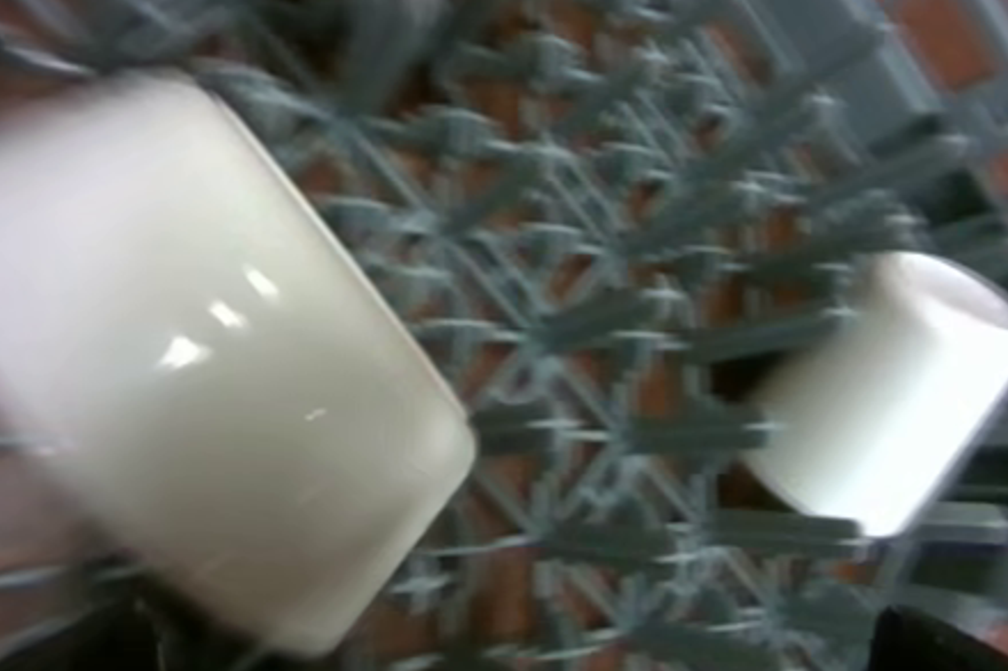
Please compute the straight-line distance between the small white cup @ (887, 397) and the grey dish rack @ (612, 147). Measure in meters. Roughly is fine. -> 0.14 m.
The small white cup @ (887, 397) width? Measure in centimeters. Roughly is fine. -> 6 cm.
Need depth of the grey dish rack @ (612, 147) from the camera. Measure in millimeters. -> 300 mm.
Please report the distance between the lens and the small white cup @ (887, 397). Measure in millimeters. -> 237 mm.
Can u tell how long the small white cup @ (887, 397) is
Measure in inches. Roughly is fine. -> 4 in.
